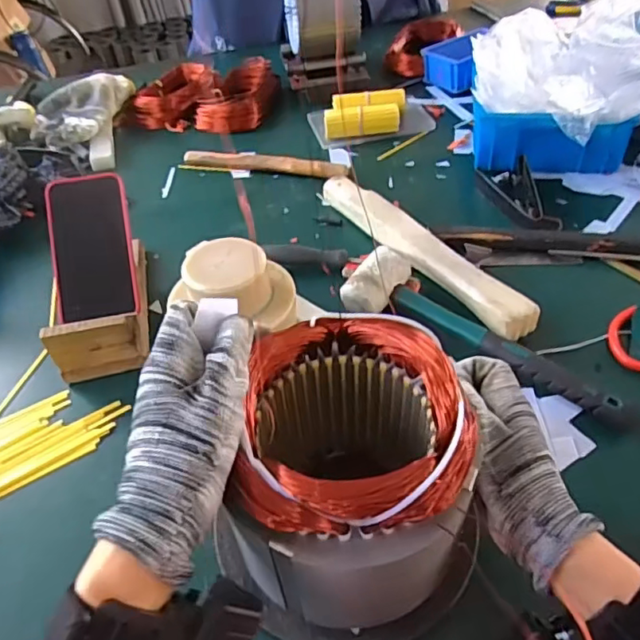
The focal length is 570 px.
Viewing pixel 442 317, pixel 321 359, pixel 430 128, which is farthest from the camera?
pixel 430 128

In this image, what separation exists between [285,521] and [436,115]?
748mm

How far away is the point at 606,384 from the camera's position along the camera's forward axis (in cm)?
53.1

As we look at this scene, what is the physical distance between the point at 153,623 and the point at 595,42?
0.78 m

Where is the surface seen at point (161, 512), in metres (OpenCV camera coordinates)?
(-0.071, 0.087, 0.256)

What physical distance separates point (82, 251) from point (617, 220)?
606 millimetres

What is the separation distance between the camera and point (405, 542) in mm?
299

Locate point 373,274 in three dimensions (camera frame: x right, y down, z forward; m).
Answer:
(0.054, -0.046, 0.572)

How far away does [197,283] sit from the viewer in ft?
1.56

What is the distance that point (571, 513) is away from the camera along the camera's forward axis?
1.031 feet

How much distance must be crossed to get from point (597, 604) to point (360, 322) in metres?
0.20

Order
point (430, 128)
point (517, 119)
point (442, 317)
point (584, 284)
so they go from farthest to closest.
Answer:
point (430, 128)
point (517, 119)
point (584, 284)
point (442, 317)

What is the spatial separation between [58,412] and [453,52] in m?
0.78

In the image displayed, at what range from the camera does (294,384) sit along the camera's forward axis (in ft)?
1.21

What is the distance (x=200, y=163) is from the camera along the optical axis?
2.685 ft

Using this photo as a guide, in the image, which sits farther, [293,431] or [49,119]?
[49,119]

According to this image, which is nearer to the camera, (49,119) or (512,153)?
(512,153)

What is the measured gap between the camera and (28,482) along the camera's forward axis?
48.5 cm

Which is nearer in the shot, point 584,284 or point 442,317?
point 442,317

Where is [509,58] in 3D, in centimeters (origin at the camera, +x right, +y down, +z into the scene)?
(23.9, -33.1, 71.8)

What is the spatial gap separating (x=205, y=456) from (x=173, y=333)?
0.07m

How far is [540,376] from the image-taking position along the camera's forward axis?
501 mm

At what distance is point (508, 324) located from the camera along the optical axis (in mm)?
530
